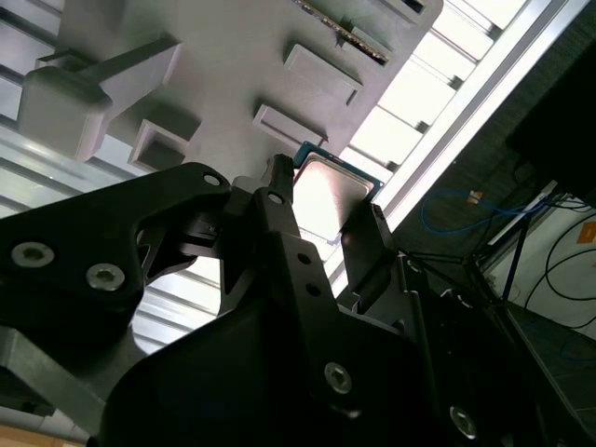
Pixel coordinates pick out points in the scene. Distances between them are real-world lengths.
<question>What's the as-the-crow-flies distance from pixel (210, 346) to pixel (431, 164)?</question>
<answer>28.8 cm</answer>
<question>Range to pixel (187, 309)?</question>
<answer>40.9 cm</answer>
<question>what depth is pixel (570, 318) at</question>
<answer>145.0 cm</answer>
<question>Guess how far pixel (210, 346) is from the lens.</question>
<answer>6.7 cm</answer>
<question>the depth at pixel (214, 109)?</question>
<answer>28.0 cm</answer>
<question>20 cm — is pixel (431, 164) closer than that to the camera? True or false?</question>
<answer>false</answer>
